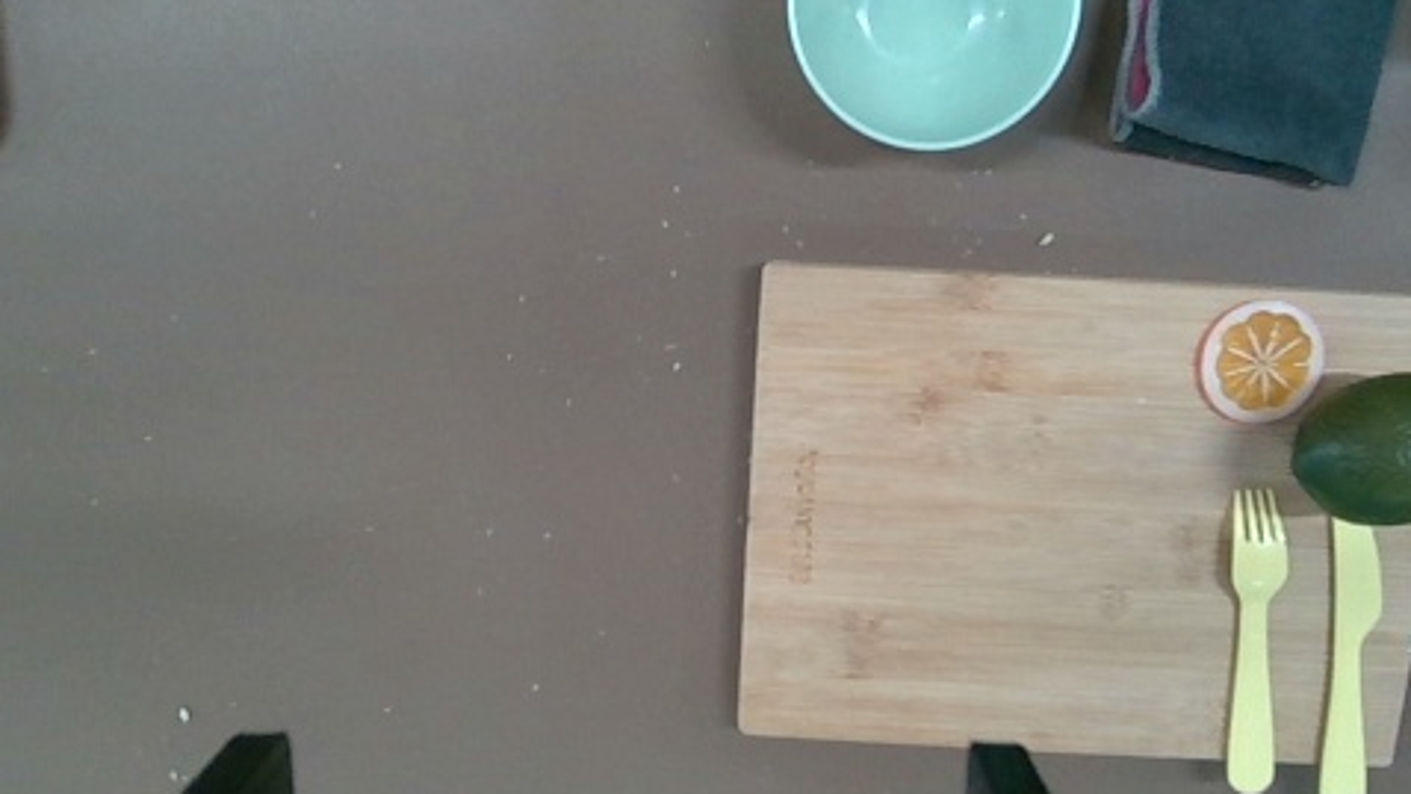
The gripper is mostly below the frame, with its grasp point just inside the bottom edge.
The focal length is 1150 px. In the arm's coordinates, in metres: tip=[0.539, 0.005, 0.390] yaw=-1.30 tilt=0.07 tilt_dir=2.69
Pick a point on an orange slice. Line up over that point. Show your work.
Orange slice: pixel (1261, 349)
Going straight down, the gripper lands at: (720, 342)
Error right in the image ≈ 0.248 m
Error up in the image ≈ -0.003 m
Image right, in the arm's axes = (cos(yaw), sin(yaw)) = (cos(-1.30), sin(-1.30)) = (0.267, -0.964)
Image up, in the arm's axes = (-sin(yaw), cos(yaw)) = (0.964, 0.267)
Move = error right × image right + error up × image up = 0.248 × (0.267, -0.964) + (-0.003) × (0.964, 0.267) = (0.063, -0.240) m
Target = tip + move = (0.539, 0.005) + (0.063, -0.240) = (0.602, -0.235) m
Distance to move = √(0.063² + (-0.240)²) = 0.248 m
Lined up before moving (within 0.02 m)? 0.248 ≥ 0.02, so no
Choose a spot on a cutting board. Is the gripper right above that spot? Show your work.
Cutting board: pixel (993, 479)
Going straight down, the gripper lands at: (720, 342)
Error right in the image ≈ 0.128 m
Error up in the image ≈ -0.066 m
Image right, in the arm's axes = (cos(yaw), sin(yaw)) = (cos(-1.30), sin(-1.30)) = (0.267, -0.964)
Image up, in the arm's axes = (-sin(yaw), cos(yaw)) = (0.964, 0.267)
Move = error right × image right + error up × image up = 0.128 × (0.267, -0.964) + (-0.066) × (0.964, 0.267) = (-0.029, -0.141) m
Target = tip + move = (0.539, 0.005) + (-0.029, -0.141) = (0.510, -0.136) m
Distance to move = √((-0.029)² + (-0.141)²) = 0.144 m
Lined up (within 0.02 m)? 0.144 ≥ 0.02, so no
